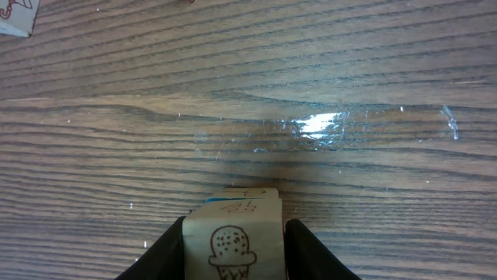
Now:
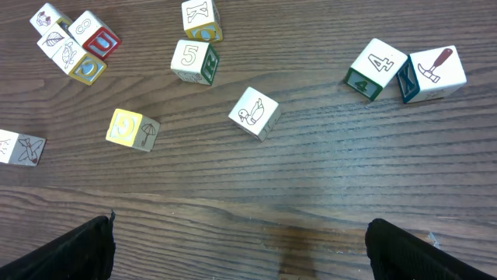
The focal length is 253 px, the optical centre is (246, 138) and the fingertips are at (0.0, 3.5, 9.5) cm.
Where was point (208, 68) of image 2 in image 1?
out of view
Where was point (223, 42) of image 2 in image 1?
out of view
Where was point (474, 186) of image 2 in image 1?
out of view
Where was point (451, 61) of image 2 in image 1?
out of view
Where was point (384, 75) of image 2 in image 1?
out of view
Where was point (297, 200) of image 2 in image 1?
[247, 80]
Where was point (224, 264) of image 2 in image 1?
[145, 183]
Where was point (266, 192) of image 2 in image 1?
[201, 75]
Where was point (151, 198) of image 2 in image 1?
[35, 104]
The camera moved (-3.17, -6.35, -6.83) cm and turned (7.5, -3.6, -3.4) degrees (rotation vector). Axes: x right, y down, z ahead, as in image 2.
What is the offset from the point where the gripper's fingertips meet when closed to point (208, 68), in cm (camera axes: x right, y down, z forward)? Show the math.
Match in image 1: out of view, so can't triangulate
Depth ≈ 23.2 cm
Right of the camera = (x − centre x) × depth ÷ focal length = (208 − 246) × 23.2 ÷ 253 = -3.5 cm
Down from the camera = (y − centre y) × depth ÷ focal length = (68 − 138) × 23.2 ÷ 253 = -6.4 cm
From the fingertips = (right, down, depth) − fingertips = (-3.5, -6.4, 23.2) − (0.0, 3.5, 9.5) = (-3.5, -9.9, 13.7) cm
Between the fingers? no
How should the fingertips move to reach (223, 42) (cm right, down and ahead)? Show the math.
Match in image 1: out of view, so can't triangulate
Depth ≈ 25.3 cm
Right of the camera = (x − centre x) × depth ÷ focal length = (223 − 246) × 25.3 ÷ 253 = -2.3 cm
Down from the camera = (y − centre y) × depth ÷ focal length = (42 − 138) × 25.3 ÷ 253 = -9.6 cm
From the fingertips = (right, down, depth) − fingertips = (-2.3, -9.6, 25.3) − (0.0, 3.5, 9.5) = (-2.3, -13.1, 15.8) cm
Between the fingers? no
